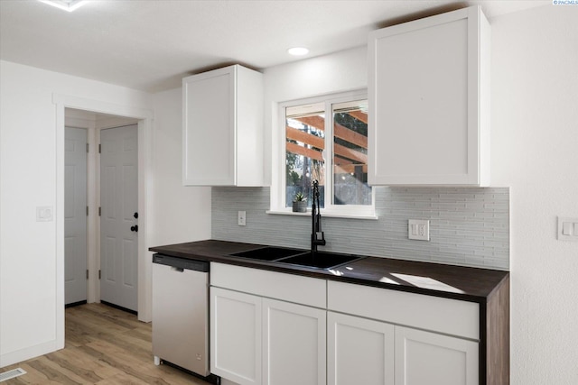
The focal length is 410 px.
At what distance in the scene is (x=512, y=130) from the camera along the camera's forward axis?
2170mm

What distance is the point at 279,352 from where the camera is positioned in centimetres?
236

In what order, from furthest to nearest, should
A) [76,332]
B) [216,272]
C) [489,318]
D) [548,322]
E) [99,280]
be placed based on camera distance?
[99,280]
[76,332]
[216,272]
[548,322]
[489,318]

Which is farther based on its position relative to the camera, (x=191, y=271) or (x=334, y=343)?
(x=191, y=271)

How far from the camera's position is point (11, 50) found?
2758 millimetres

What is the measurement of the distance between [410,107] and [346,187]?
0.84 m

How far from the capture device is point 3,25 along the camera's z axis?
7.70 ft

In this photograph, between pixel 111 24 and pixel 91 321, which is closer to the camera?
pixel 111 24

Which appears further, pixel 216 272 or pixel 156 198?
pixel 156 198

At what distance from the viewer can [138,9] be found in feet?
7.04

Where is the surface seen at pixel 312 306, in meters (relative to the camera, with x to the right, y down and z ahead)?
(0.13, 0.62, 2.21)

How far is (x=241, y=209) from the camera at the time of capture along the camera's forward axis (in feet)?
10.9

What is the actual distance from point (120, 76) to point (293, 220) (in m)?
1.91

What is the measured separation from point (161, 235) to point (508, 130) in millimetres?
3120

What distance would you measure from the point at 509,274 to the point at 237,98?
2063 millimetres

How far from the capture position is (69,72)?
3.29 meters

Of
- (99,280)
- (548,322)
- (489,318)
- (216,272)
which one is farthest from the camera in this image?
(99,280)

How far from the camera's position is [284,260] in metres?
2.64

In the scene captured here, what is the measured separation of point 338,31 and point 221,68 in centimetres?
108

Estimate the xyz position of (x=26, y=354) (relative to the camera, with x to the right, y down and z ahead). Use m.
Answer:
(-2.00, 1.24, 3.09)

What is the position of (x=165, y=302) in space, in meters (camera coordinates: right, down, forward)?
(-0.89, 0.80, 2.94)

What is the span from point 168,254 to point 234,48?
1506mm

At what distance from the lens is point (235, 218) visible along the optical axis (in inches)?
133
